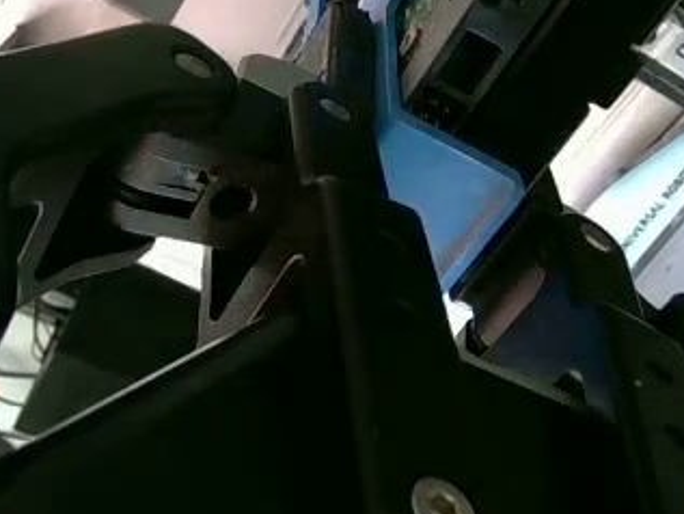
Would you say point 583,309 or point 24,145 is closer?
point 24,145

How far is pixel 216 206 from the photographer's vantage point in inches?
4.37

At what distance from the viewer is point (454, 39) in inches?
4.95

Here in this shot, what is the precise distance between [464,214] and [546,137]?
18mm

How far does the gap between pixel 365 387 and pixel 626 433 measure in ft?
0.102

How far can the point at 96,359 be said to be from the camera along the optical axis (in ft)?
4.325

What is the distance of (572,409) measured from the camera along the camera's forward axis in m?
0.094

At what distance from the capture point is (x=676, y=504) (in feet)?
0.267

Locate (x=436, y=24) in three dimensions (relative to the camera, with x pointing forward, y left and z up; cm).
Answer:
(13.3, -1.5, 3.7)

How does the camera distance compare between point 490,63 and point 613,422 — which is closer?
point 613,422

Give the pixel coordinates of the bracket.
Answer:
[406,188]

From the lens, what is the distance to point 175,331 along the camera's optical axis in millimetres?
1461

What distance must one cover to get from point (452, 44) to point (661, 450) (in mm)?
67

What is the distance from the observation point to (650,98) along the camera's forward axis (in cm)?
52.5

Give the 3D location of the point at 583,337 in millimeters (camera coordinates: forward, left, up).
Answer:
(106, -30, -10)

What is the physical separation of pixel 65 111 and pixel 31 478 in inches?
1.68

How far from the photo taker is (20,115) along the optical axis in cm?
8.8

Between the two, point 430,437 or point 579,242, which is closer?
point 430,437
